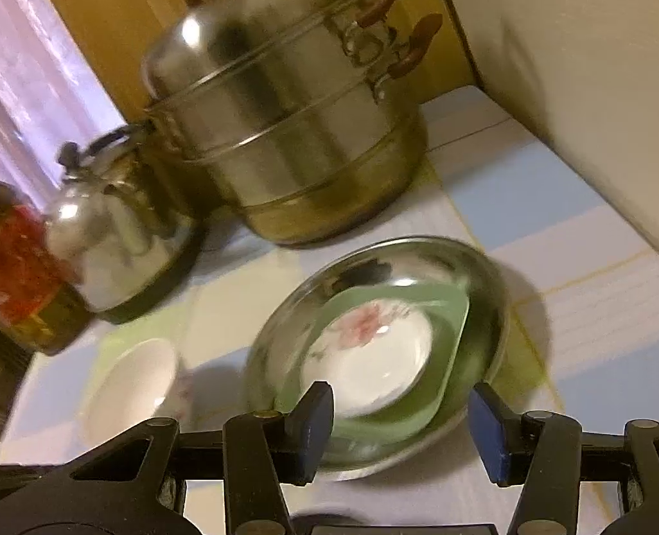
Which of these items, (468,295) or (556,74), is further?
(556,74)

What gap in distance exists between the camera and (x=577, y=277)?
0.32 m

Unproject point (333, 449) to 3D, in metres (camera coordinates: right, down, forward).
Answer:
(0.000, 0.122, 0.307)

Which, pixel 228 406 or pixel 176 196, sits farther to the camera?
pixel 176 196

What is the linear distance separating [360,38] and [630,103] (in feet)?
0.82

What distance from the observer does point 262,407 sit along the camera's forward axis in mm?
356

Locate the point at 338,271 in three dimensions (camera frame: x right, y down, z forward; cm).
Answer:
(0.8, 0.4, 42.3)

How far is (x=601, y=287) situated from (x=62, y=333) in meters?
0.74

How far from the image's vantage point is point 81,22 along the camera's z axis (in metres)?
0.58

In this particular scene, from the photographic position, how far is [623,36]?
0.23m

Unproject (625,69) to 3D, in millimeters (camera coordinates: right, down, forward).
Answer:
(187, -132, 250)

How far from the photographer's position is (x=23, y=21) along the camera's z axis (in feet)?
4.13

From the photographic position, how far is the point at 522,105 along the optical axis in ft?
1.69

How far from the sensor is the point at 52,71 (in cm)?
139.0

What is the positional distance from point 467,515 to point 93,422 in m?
0.34

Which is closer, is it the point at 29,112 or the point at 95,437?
the point at 95,437

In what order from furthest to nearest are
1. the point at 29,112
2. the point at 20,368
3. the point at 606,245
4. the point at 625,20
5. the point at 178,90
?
the point at 20,368, the point at 29,112, the point at 178,90, the point at 606,245, the point at 625,20

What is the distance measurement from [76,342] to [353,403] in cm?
56.2

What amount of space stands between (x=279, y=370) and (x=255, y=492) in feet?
1.05

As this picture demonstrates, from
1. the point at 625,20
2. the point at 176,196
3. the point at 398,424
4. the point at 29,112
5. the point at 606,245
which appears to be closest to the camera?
the point at 625,20

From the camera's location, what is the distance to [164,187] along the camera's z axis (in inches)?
25.42

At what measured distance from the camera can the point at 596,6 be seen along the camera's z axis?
24.4 centimetres

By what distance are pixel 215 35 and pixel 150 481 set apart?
1.379 feet
